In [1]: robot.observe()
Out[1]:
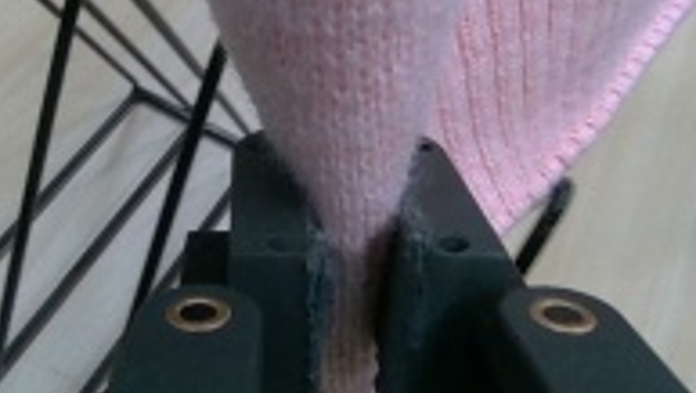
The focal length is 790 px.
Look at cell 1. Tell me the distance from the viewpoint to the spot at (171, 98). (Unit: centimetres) About 35.2 cm.
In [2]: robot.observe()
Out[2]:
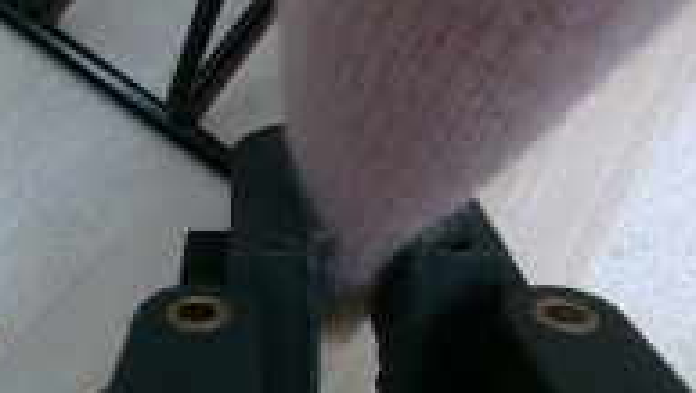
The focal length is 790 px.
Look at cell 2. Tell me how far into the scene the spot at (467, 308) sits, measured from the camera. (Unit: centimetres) The spot at (467, 308) sits about 8.1 cm away.
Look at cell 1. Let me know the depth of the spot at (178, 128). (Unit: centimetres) About 34.5 cm from the camera.
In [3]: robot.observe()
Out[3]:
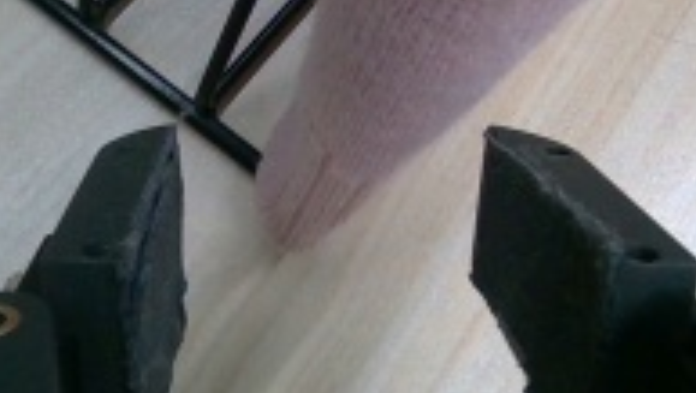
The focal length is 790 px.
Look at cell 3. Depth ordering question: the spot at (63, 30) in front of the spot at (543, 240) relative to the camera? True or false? False
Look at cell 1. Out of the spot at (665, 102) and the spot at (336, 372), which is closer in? Closer: the spot at (336, 372)
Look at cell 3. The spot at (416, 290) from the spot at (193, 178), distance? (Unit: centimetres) Approximately 5.0 cm.
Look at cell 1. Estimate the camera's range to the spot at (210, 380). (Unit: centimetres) 6.3 cm or so.
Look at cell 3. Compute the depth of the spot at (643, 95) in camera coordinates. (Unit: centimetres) I'd say 18.0 cm.
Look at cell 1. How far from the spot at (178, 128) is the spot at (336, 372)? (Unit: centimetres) My estimate is 26.1 cm.
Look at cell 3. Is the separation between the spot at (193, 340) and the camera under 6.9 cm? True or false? False
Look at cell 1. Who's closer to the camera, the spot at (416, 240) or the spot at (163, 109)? Closer: the spot at (416, 240)
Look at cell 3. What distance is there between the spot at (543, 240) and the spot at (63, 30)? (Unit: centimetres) Looks like 11.5 cm.
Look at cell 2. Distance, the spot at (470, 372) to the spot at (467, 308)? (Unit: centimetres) About 0.7 cm, straight-line.
